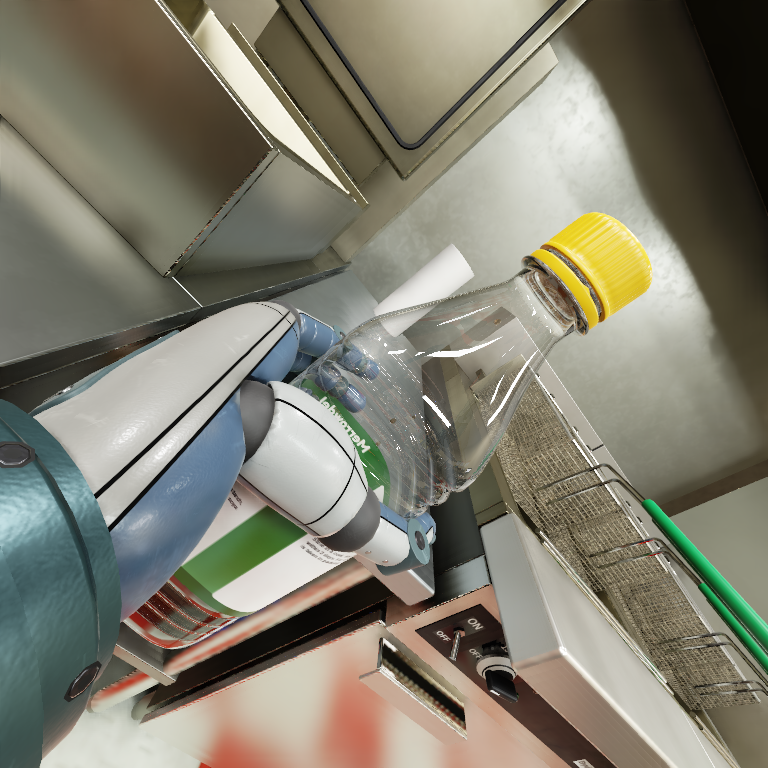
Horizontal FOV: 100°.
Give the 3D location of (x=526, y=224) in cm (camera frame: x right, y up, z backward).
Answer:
(47.2, 52.8, -106.8)

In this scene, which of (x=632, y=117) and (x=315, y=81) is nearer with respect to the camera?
(x=315, y=81)

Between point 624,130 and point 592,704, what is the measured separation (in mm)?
1335

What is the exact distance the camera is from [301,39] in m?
0.592

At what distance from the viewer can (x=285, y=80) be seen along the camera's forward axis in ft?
2.031

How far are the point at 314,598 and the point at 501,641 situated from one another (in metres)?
0.235

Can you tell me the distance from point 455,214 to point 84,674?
48.30 inches

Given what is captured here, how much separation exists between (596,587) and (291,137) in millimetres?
1039

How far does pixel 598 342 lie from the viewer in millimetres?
1199

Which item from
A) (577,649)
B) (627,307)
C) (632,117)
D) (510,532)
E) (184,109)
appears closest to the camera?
(184,109)

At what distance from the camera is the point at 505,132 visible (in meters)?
0.977

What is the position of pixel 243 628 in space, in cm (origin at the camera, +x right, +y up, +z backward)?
(-20.6, -35.8, -47.3)

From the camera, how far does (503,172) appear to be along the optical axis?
1.017 metres

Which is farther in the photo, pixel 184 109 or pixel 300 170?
pixel 300 170

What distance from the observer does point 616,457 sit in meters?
1.382

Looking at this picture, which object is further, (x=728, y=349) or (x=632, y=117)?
(x=728, y=349)

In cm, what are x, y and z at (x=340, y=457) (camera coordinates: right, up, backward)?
(-1.2, -2.0, -8.9)

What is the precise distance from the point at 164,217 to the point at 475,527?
1.488 ft

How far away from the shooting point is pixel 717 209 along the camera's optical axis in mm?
1008

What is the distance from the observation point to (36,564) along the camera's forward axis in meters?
0.037

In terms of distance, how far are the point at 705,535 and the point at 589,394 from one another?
59.1 cm

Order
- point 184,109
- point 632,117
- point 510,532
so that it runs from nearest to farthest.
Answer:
point 184,109, point 510,532, point 632,117

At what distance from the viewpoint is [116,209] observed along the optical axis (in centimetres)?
25.5
